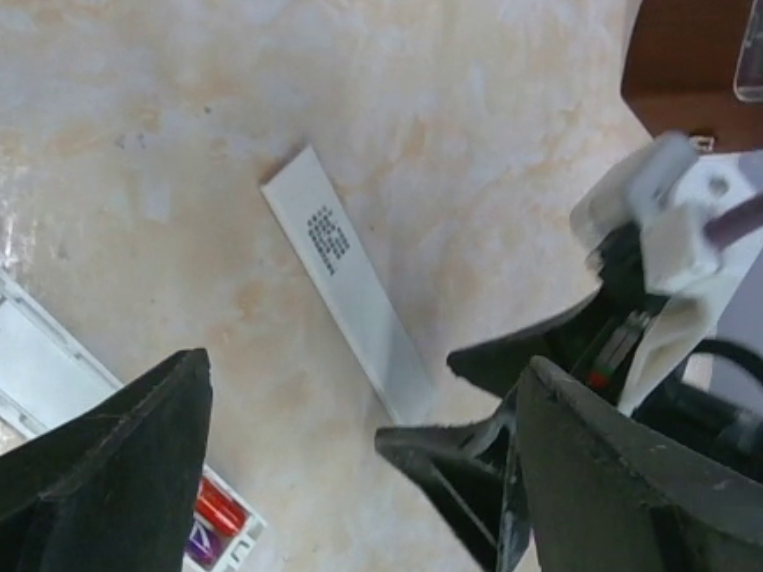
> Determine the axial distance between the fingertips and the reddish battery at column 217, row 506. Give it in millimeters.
roughly 28 millimeters
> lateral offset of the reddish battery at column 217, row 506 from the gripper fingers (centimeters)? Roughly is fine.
5 centimeters to the left
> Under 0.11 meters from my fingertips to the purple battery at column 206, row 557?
no
